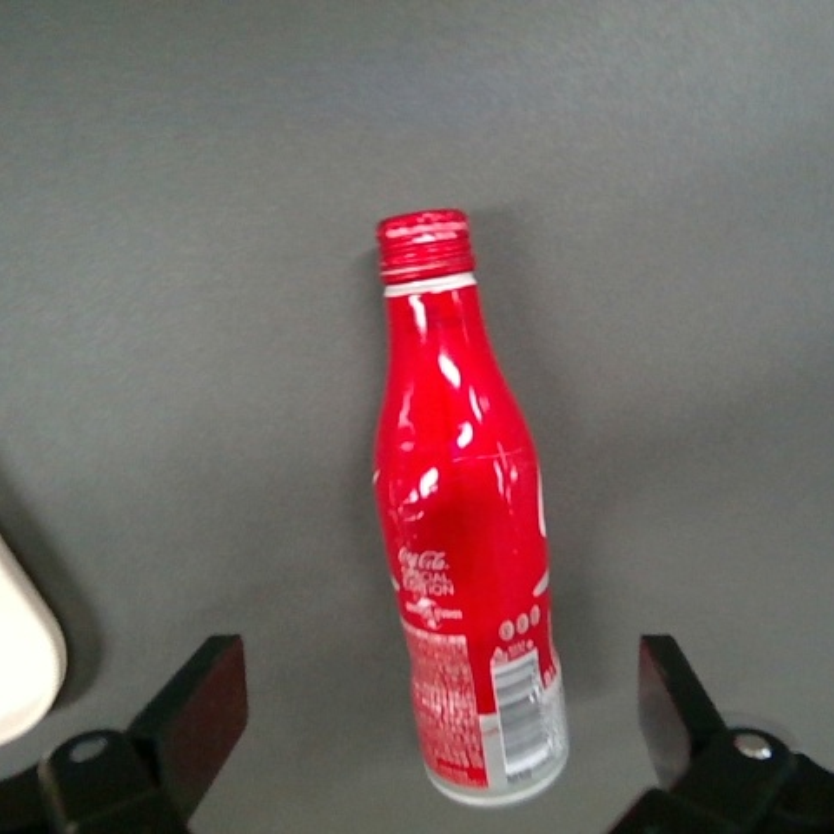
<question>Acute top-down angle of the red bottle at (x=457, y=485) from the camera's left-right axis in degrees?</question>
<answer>81</answer>
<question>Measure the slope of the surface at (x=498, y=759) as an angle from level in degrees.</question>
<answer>3</answer>
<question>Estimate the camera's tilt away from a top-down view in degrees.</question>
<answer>13</answer>
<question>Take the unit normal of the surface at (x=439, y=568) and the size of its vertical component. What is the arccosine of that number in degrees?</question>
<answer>17</answer>
